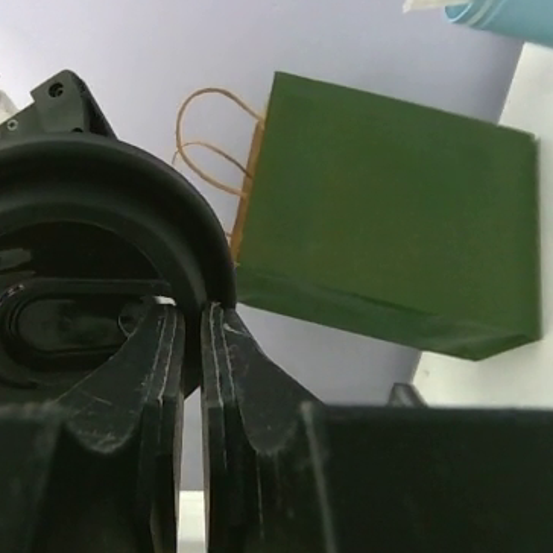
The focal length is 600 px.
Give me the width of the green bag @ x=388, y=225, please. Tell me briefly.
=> Maybe 26.9 centimetres.
